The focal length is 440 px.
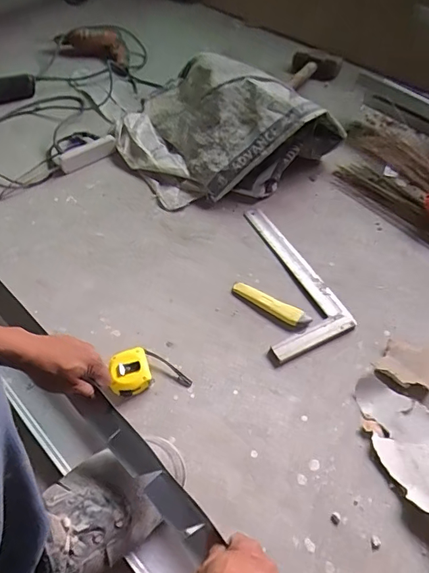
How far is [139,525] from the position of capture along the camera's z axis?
54.2cm

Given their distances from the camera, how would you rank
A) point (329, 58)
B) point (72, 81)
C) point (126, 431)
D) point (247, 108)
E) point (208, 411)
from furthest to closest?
point (329, 58) > point (72, 81) > point (247, 108) > point (208, 411) > point (126, 431)

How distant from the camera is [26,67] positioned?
56.91 inches

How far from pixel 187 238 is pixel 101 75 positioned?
740mm

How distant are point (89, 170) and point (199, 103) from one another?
343 millimetres

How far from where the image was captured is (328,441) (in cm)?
66.4

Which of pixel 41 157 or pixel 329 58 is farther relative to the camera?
pixel 329 58

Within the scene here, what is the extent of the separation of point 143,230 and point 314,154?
1.733ft

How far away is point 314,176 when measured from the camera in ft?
3.476

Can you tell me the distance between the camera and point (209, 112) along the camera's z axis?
1112 mm

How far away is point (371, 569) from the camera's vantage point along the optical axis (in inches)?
22.13

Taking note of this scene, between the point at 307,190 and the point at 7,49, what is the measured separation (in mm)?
1202

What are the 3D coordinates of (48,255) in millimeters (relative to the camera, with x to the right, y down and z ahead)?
(-351, -65, 922)

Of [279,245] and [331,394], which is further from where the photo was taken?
[279,245]

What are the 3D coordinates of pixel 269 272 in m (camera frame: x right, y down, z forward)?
(0.110, -0.028, 0.877)

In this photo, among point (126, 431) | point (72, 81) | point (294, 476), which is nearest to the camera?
point (126, 431)

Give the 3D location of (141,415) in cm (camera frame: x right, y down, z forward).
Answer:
(-11.7, 20.4, 69.3)

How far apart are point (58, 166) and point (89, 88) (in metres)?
0.382

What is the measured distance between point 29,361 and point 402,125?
42.19 inches

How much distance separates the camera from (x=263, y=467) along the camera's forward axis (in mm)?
641

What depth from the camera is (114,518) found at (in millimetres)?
530

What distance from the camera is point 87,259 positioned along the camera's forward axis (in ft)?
3.003
